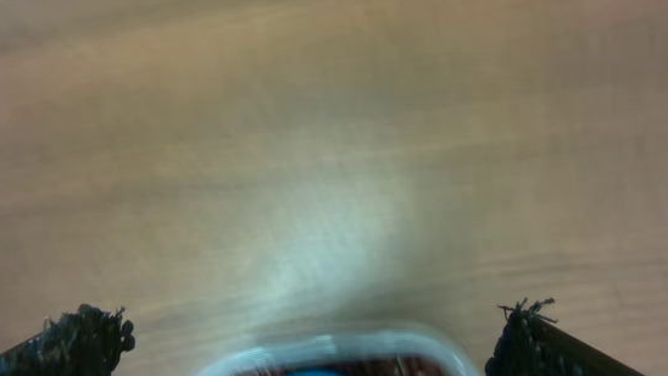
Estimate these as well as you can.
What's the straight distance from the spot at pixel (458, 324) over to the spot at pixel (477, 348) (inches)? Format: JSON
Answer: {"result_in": 0.7}
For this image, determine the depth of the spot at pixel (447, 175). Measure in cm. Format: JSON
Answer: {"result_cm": 29.0}
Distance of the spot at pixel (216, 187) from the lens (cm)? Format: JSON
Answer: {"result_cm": 29.4}
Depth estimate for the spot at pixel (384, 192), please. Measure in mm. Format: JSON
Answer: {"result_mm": 288}
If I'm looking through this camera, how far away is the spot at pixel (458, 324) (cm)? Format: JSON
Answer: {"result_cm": 26.5}
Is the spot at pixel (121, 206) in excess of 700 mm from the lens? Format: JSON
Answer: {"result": false}
